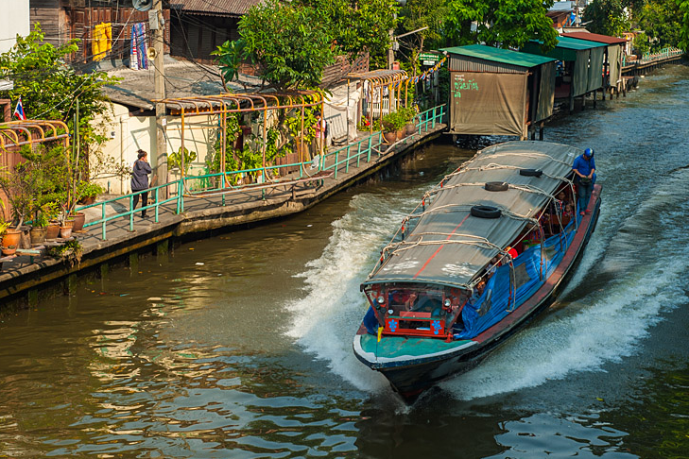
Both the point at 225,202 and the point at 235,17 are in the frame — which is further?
the point at 235,17

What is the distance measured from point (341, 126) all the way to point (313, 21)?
550cm

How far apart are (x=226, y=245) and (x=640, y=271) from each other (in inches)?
424

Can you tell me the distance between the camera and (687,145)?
4359 cm

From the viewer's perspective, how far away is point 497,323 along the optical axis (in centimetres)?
1816

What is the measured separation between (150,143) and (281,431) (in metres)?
14.2

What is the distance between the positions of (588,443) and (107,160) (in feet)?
54.7

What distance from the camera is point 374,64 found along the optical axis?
140 ft

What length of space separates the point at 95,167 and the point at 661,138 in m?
28.6

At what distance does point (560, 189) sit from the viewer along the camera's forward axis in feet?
77.4

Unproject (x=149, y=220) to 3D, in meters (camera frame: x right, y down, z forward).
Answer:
(-5.08, -0.23, 25.41)

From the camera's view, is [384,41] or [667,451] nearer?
[667,451]

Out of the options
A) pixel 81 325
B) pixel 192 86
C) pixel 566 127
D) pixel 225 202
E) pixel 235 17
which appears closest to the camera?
pixel 81 325

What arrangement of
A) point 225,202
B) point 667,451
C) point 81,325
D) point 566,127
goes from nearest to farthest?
point 667,451, point 81,325, point 225,202, point 566,127

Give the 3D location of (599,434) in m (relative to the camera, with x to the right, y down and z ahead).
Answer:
(4.05, 3.27, 15.60)

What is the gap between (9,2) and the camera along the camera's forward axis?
2708 centimetres

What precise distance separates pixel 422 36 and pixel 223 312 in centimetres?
2825

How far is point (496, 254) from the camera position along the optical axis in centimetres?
1811

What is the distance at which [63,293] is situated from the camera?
72.3 feet

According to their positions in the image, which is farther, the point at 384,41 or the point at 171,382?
the point at 384,41

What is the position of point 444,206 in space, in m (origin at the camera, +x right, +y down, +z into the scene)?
(2.15, -0.50, 21.09)

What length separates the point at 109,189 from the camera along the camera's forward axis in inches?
1085

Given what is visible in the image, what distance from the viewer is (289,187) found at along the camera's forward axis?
30.2 meters
